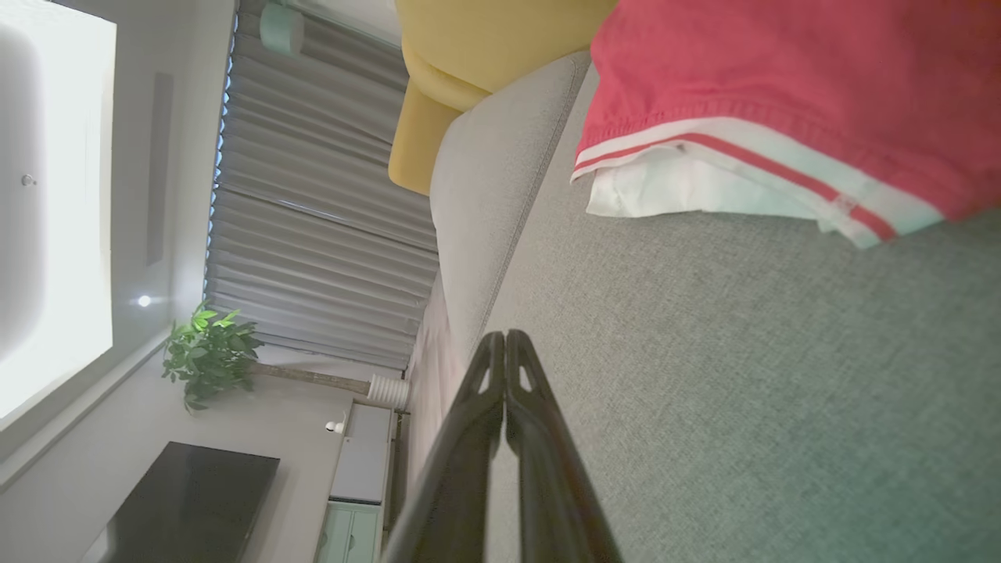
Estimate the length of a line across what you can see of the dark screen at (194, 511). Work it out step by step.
True size ≈ 73.4 cm
Edge pixels: (125, 500), (255, 521)
Size in the image = √((255 - 125)² + (521 - 500)²) = 132 px
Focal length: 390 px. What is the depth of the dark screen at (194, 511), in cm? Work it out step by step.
Depth = focal length · true size / size in the image = 390 · 73.4 / 132 = 216.9 cm
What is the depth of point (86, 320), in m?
2.678
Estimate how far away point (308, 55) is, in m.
2.938
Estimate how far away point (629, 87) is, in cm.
17.0
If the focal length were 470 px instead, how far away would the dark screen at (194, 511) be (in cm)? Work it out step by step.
Depth = focal length · true size / size in the image = 470 · 73.4 / 132 = 261.3 cm
